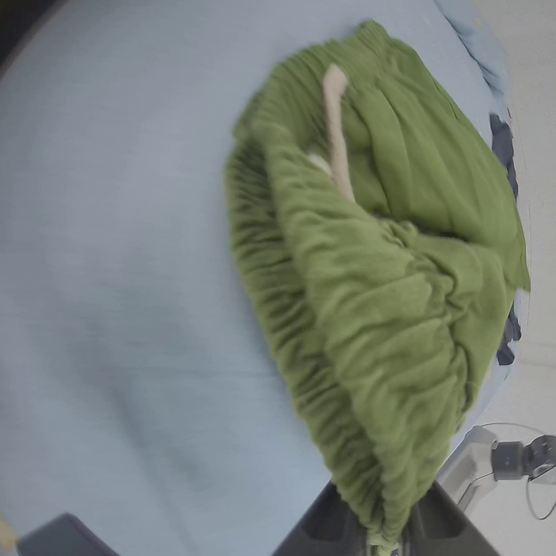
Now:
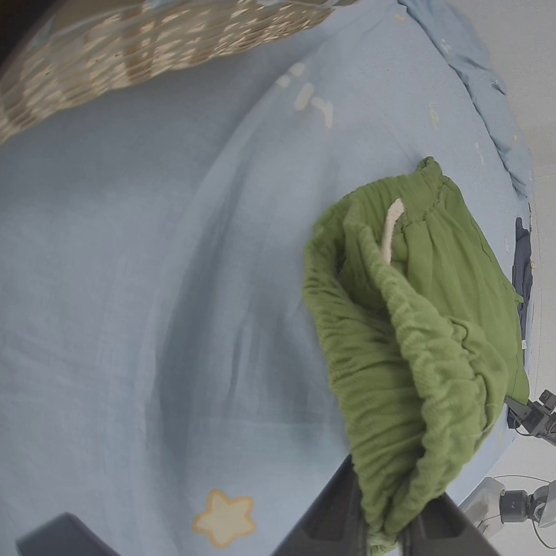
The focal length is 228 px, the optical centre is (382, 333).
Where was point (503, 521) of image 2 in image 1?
[496, 479]
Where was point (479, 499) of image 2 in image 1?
[466, 455]
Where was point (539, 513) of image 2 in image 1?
[540, 473]
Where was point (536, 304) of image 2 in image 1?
[525, 221]
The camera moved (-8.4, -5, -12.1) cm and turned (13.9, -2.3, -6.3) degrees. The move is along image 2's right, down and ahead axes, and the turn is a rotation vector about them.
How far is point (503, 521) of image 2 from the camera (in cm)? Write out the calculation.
In image 1: (496, 479)
Lens distortion: too large to triangulate
Estimated depth: about 41.7 cm
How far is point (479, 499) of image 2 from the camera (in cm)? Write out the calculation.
In image 1: (466, 455)
Lens distortion: too large to triangulate
Estimated depth: about 43.5 cm
